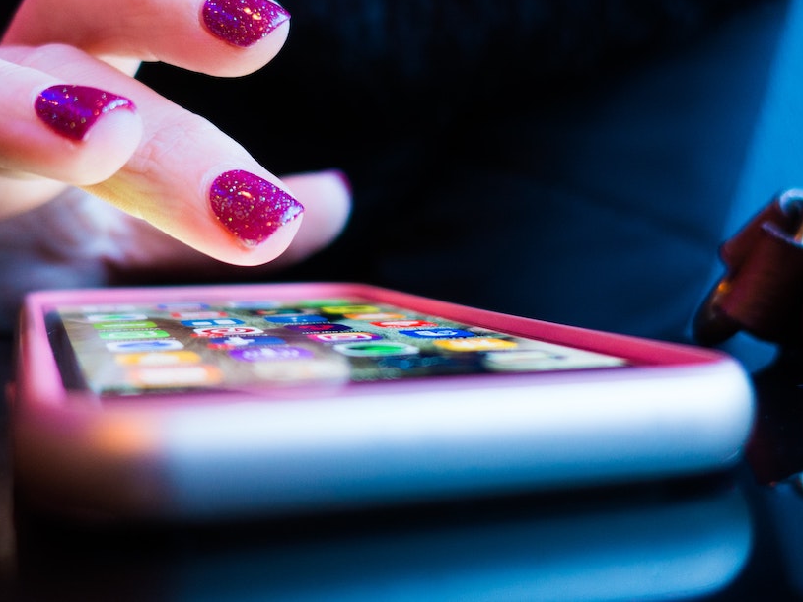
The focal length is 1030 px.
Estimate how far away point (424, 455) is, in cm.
9.0
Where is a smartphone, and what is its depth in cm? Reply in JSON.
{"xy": [346, 402], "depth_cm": 8.9}
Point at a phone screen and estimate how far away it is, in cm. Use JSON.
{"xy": [282, 346], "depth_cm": 12.1}
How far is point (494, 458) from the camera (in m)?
0.09
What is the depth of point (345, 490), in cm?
8.9
